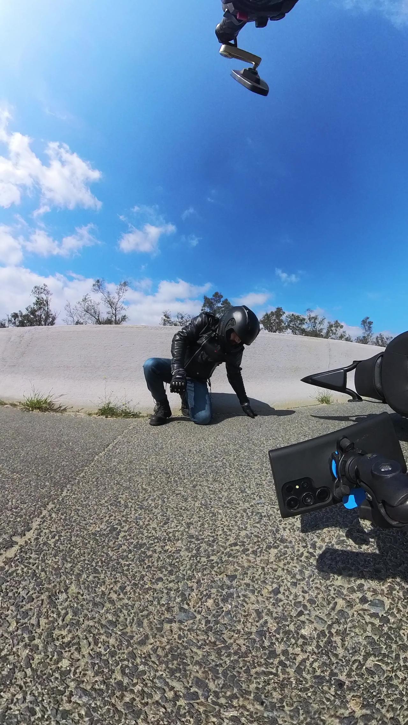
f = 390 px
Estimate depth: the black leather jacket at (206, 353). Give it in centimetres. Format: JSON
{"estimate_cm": 296.5}

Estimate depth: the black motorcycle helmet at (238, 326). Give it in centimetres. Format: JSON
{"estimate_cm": 273.2}

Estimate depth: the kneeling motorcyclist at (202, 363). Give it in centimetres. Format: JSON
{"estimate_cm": 302.3}

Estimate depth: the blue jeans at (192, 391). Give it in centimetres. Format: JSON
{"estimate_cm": 304.8}

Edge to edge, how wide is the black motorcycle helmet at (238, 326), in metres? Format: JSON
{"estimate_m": 0.296}

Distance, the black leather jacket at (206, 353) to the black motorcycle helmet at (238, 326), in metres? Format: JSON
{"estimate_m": 0.371}

